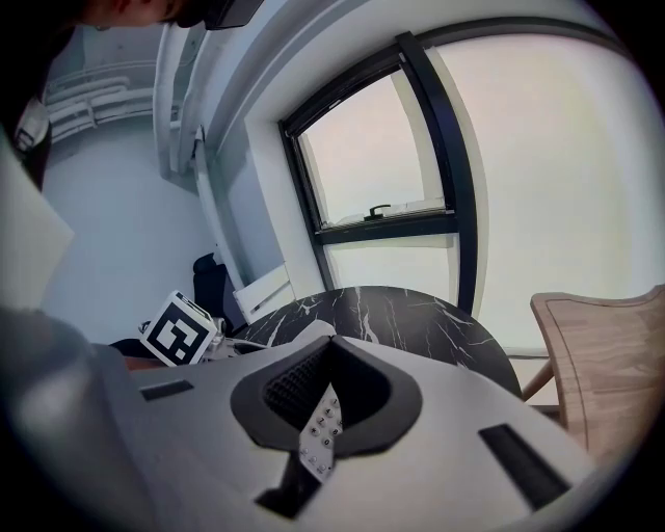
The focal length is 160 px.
From the viewpoint of this photo, the spot at pixel (429, 140) is 0.54 meters away.
In camera coordinates, the spot at pixel (229, 248) has a depth of 1.22 meters.
A string stretched from the spot at pixel (348, 204) to the spot at pixel (192, 244) would measure 1.58 meters.
Taking depth into account, the spot at pixel (417, 176) and the spot at pixel (429, 140) are 0.18 meters apart.
The camera sees the spot at pixel (348, 204) at a depth of 0.94 meters.
Measured in 3D, the distance from the spot at pixel (278, 161) to the spot at pixel (348, 128) is 0.49 meters.
Between the spot at pixel (417, 176) and the spot at pixel (278, 161), the one closer to the camera is the spot at pixel (417, 176).
The estimated depth of the spot at pixel (192, 244) from the camera is 1.28 meters.
